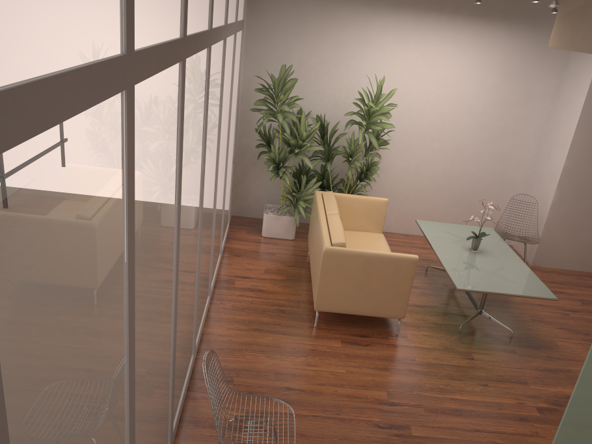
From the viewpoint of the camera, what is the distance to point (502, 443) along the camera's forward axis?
13.3 feet

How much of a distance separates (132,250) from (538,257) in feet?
21.7

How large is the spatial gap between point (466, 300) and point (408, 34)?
3.28 meters

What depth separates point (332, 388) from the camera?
14.6 ft

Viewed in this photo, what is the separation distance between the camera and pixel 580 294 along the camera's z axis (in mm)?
6801

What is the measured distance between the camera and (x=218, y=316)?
17.4ft

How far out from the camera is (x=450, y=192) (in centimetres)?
791

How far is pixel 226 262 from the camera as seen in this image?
6.45 m

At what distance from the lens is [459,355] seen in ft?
16.9

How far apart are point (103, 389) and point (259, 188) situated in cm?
616

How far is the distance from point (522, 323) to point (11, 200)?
5757 millimetres

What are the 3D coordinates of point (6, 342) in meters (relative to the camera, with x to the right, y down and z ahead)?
(-0.54, 0.23, 1.05)

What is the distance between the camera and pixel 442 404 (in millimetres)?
4415

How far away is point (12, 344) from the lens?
107 cm

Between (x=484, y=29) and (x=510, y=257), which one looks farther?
(x=484, y=29)

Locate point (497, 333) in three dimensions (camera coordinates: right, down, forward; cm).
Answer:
(199, 111, 563)

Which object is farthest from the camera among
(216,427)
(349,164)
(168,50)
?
(349,164)

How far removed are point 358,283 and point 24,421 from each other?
4196 millimetres

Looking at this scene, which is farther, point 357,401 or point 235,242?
point 235,242

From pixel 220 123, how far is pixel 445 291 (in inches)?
126

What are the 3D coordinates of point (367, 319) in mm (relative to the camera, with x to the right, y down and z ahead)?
(699, 958, 5586)

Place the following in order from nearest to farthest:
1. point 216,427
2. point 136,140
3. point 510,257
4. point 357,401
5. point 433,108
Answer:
1. point 136,140
2. point 216,427
3. point 357,401
4. point 510,257
5. point 433,108

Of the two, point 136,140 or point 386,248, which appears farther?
point 386,248
